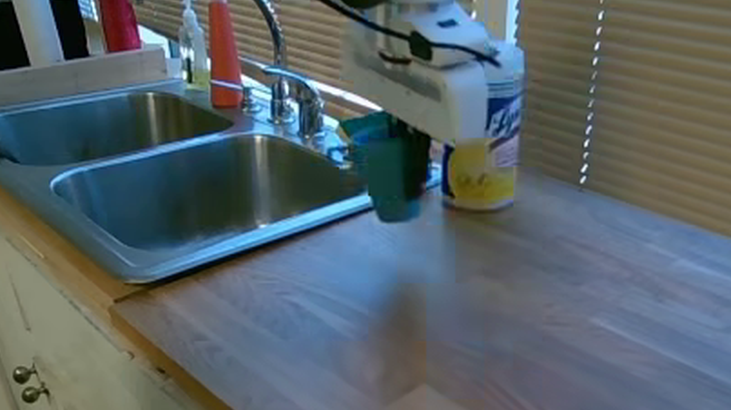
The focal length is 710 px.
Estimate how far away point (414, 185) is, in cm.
78.9
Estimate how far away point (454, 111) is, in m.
0.662
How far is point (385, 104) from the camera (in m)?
0.759
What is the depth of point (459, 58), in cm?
64.0
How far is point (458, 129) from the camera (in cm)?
67.1
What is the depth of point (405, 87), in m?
0.719
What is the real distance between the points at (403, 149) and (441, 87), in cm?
11.4
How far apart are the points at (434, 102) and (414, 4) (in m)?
0.089
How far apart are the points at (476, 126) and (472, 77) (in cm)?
4.5
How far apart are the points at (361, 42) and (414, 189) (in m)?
0.163
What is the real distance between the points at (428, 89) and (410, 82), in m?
0.030
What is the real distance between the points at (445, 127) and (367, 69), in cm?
13.6
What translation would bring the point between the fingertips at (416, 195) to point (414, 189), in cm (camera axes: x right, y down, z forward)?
-0.2, -0.3, -1.9
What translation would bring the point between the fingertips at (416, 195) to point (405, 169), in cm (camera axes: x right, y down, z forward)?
-1.2, -2.4, -2.3
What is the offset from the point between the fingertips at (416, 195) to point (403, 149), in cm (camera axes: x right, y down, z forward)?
-1.3, -4.4, -3.5
